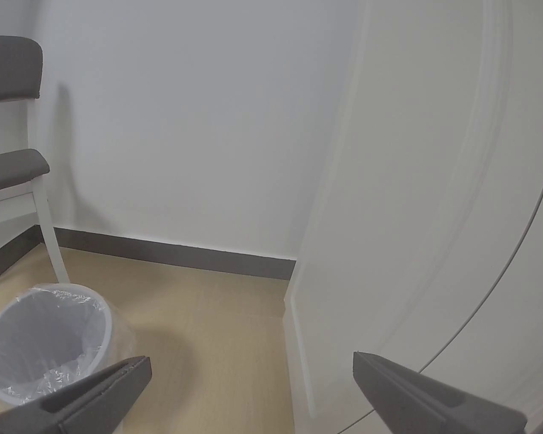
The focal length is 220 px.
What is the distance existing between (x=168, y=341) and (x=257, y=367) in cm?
24.3

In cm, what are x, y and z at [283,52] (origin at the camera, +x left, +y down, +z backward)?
(-4.2, -45.7, -54.5)

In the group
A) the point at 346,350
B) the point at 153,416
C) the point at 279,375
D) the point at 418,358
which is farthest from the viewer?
the point at 279,375

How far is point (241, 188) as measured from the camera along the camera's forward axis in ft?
2.251

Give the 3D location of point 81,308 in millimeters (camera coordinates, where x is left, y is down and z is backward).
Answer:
(315, 143, -265)

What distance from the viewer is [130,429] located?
0.821 feet

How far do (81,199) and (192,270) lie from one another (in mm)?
504

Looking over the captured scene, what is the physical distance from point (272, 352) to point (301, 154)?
0.574 metres

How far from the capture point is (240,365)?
0.465m

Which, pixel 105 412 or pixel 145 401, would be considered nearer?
pixel 105 412

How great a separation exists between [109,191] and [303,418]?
2.771 feet

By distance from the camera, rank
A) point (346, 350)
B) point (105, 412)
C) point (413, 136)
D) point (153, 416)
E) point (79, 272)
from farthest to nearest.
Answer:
1. point (79, 272)
2. point (153, 416)
3. point (346, 350)
4. point (413, 136)
5. point (105, 412)

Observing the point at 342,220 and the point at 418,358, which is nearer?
the point at 418,358

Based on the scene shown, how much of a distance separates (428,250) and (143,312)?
2.214 ft

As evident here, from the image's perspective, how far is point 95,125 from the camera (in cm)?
55.4

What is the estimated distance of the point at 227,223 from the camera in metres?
0.728

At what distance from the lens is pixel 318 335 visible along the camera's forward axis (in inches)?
13.33

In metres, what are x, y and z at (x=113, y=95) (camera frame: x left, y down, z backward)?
(0.465, -0.388, -0.532)

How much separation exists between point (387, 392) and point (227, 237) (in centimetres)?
71.7

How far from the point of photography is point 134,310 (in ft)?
1.748

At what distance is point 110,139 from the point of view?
1.905ft

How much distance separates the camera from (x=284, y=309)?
0.682m

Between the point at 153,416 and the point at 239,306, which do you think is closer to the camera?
the point at 153,416
